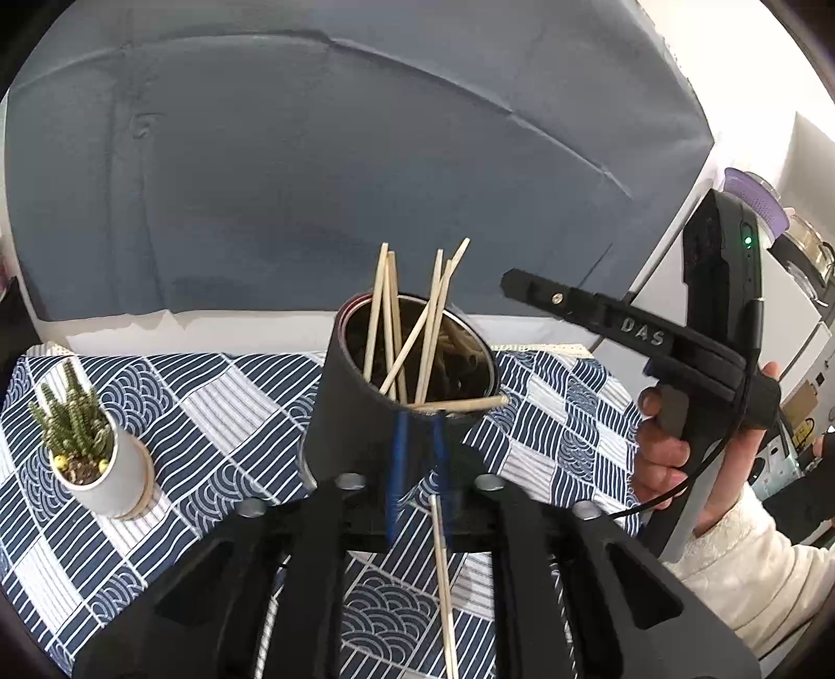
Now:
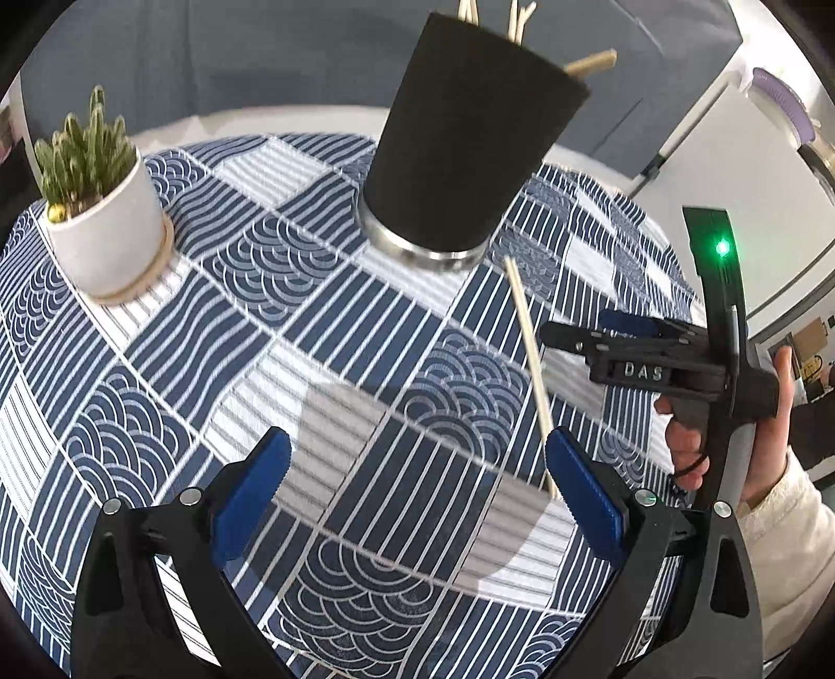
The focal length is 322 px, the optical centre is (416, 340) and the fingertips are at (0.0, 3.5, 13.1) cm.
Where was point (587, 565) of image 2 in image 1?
out of view
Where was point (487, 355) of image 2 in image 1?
[401, 589]
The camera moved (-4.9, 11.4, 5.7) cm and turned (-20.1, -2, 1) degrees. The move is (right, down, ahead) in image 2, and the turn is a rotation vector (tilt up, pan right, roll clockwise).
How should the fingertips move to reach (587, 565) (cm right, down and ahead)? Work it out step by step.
Same point in image 1: out of view, so can't triangulate
Depth ≈ 16.2 cm
Right of the camera ≈ 12.2 cm
Down from the camera ≈ 16.0 cm
Offset = (right, down, depth) - fingertips = (12.2, 16.0, 16.2) - (0.0, 3.5, 13.1) = (12.2, 12.5, 3.1) cm
Between the fingers? no
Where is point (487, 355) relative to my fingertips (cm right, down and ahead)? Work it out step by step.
Same point in image 1: (401, 589)
Lens distortion: too large to triangulate
Depth ≈ 21.2 cm
Right of the camera = (x - centre x) × depth / focal length = (487 - 416) × 21.2 / 322 = 4.7 cm
Down from the camera = (y - centre y) × depth / focal length = (355 - 340) × 21.2 / 322 = 1.0 cm
Offset = (right, down, depth) - fingertips = (4.7, 1.0, 21.2) - (0.0, 3.5, 13.1) = (4.7, -2.5, 8.1) cm
Between the fingers? no
